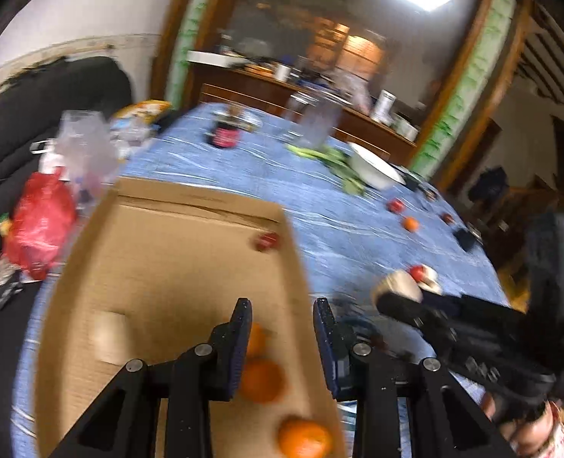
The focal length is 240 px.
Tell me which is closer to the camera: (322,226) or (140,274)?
(140,274)

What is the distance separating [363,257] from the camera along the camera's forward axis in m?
0.318

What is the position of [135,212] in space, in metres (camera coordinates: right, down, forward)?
(-0.163, -0.020, 0.225)

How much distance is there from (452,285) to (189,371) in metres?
0.468

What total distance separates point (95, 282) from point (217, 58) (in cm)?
111.6

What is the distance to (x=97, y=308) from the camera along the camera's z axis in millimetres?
138

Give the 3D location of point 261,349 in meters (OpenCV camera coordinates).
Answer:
(-0.017, 0.097, 0.171)

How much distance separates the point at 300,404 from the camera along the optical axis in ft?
0.487

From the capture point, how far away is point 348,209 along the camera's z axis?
0.395 metres

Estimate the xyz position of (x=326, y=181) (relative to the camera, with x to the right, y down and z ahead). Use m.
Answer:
(0.089, -0.095, 0.452)

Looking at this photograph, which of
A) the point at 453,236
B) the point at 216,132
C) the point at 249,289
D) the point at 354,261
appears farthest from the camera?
the point at 453,236

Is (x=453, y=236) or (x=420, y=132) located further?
(x=420, y=132)

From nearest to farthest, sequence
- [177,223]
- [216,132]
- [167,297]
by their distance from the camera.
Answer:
[167,297] < [177,223] < [216,132]

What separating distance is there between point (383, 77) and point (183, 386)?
4.379 ft

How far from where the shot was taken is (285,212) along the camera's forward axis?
27.4cm

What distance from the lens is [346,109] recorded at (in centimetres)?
92.4

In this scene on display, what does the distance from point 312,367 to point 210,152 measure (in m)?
0.349

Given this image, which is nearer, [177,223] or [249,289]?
[249,289]

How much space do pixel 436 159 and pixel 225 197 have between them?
52.55 inches

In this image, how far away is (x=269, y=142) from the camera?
50.4 cm

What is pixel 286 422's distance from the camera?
133mm

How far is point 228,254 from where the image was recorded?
238 mm

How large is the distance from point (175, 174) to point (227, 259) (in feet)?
0.509
